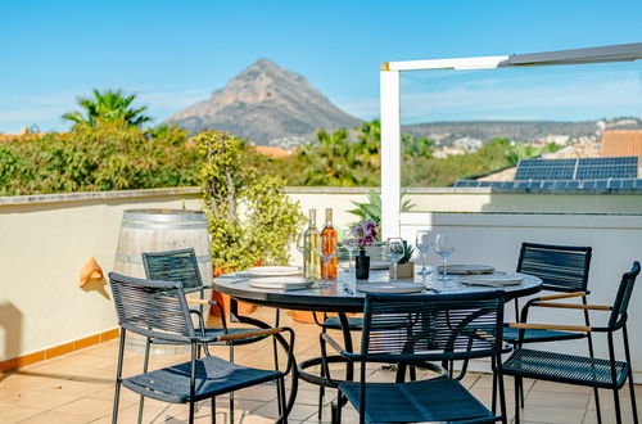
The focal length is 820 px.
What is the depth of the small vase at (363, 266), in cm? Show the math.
Edge pixels: (362, 249), (362, 280)
Real span ≈ 13.8 cm
Span in pixels = 280 - 249 = 31 px
Distance from the camera = focal length * real span / span in pixels = 820 * 13.8 / 31 = 365.0 cm
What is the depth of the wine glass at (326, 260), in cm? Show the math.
Edge pixels: (327, 237), (325, 285)
Real span ≈ 21.6 cm
Span in pixels = sqrt((327 - 325)^2 + (285 - 237)^2) = 48 px
Distance from the camera = focal length * real span / span in pixels = 820 * 21.6 / 48 = 369.0 cm
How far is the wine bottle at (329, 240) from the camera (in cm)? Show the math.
Edge pixels: (328, 208), (328, 280)
Real span ≈ 32.9 cm
Span in pixels = 280 - 208 = 72 px
Distance from the camera = focal length * real span / span in pixels = 820 * 32.9 / 72 = 374.7 cm
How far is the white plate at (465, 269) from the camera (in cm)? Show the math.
Edge pixels: (436, 269), (494, 269)
Real span ≈ 27.1 cm
Span in pixels = 494 - 436 = 58 px
Distance from the camera = focal length * real span / span in pixels = 820 * 27.1 / 58 = 383.1 cm
